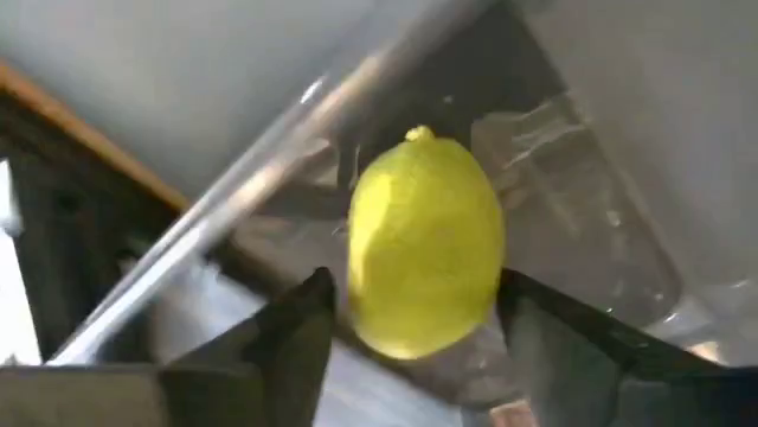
Question: What side-to-side motion aligns the claw with the dark tub at 592,225? Use centimeters. Tell me briefly.
Answer: Probably 7.5 cm to the right.

Question: Along the gripper's pointing direction, how far is the fingertip plane from the dark tub at 592,225? Use centimeters. Tell me briefly.
Answer: Something like 4.8 cm.

Question: What distance lies between the yellow-green fruit at 423,242 and the tips of the gripper? Use centimeters. Tell me briefly.
Answer: 2.4 cm, roughly.

